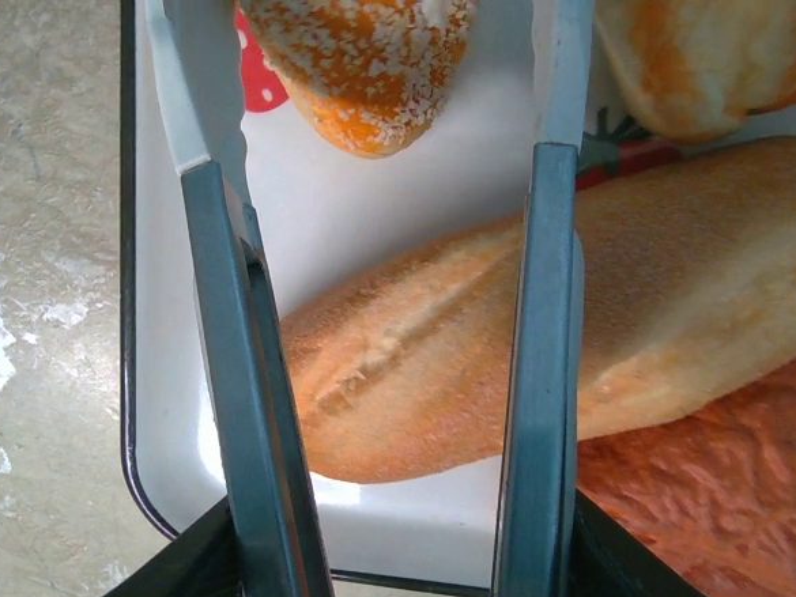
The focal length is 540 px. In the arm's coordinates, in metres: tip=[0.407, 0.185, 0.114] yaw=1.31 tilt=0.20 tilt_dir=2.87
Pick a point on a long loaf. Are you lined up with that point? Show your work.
Long loaf: at (408, 352)
Spot straight below the gripper: (403, 393)
Error right in the image ≈ 0.002 m
Error up in the image ≈ 0.010 m
Image right, in the arm's axes = (cos(yaw), sin(yaw)) = (cos(1.31), sin(1.31)) = (0.258, 0.966)
Image up, in the arm's axes = (-sin(yaw), cos(yaw)) = (-0.966, 0.258)
Move = error right × image right + error up × image up = 0.002 × (0.258, 0.966) + 0.010 × (-0.966, 0.258) = (-0.009, 0.005) m
New position = tip + move = (0.407, 0.185) + (-0.009, 0.005) = (0.398, 0.190) m
Distance to move = √((-0.009)² + 0.005²) = 0.010 m
Lined up (within 0.02 m)? 0.010 < 0.02, so yes
